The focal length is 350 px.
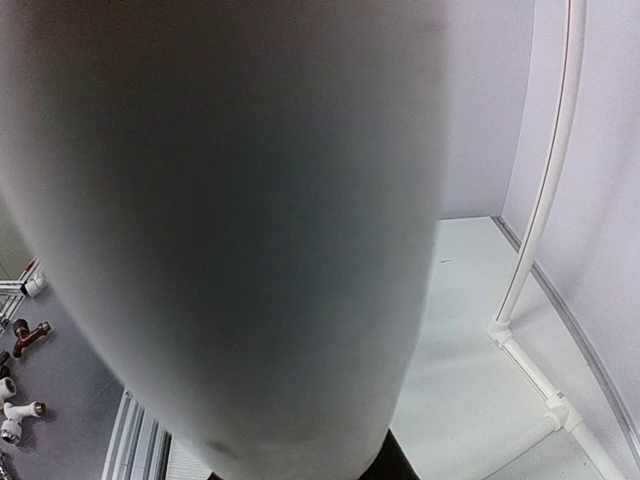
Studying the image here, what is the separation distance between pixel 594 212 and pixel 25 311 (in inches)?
49.01

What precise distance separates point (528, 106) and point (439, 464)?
76.9 centimetres

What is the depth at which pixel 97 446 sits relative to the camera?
391 millimetres

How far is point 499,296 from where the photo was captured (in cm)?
60.4

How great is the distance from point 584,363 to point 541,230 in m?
0.299

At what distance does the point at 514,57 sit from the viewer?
61.4cm

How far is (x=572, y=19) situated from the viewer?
9.80 inches

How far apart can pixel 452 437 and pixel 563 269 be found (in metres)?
0.439

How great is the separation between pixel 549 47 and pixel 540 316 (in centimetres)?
56.0

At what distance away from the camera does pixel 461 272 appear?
66.7 centimetres

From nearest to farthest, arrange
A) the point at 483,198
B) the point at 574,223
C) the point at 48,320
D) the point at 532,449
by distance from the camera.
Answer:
the point at 532,449
the point at 574,223
the point at 48,320
the point at 483,198

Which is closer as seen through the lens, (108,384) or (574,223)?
(108,384)

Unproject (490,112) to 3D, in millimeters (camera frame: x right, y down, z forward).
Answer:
(418, -301, 700)

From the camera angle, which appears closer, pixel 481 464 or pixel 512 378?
pixel 481 464

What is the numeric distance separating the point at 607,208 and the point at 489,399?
1.290ft

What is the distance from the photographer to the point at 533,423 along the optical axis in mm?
393

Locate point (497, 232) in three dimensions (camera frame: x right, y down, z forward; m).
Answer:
(0.455, -0.020, 0.768)

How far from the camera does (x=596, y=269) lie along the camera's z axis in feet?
1.607

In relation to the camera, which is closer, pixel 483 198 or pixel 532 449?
pixel 532 449

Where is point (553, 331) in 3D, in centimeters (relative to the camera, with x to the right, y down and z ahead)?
(44.8, 16.9, 51.9)

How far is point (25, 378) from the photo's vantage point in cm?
47.5

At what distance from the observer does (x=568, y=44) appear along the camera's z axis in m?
0.267

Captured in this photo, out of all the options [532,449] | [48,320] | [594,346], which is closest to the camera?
[532,449]
